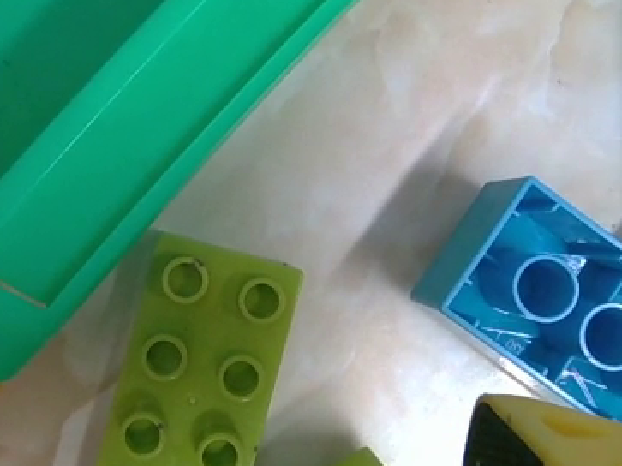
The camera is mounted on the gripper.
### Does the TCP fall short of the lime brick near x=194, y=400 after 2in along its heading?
No

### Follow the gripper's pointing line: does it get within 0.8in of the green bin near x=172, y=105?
No

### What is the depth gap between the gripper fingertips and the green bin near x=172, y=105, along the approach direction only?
4cm

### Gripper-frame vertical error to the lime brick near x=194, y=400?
3cm down

